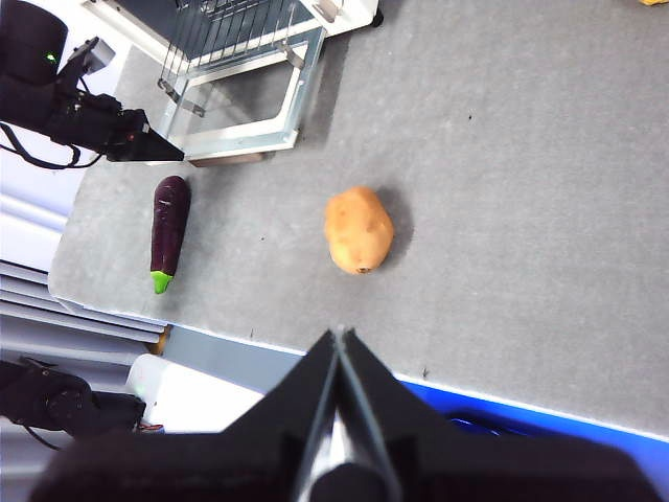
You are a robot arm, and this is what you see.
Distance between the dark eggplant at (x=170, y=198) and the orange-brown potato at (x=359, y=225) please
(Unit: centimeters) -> about 34.5cm
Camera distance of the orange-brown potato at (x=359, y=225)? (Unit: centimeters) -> about 43.3cm
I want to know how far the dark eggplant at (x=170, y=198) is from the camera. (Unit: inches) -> about 26.0in
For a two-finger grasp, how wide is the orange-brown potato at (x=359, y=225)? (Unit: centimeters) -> about 6.2cm
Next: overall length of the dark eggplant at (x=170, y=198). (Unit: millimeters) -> about 160mm
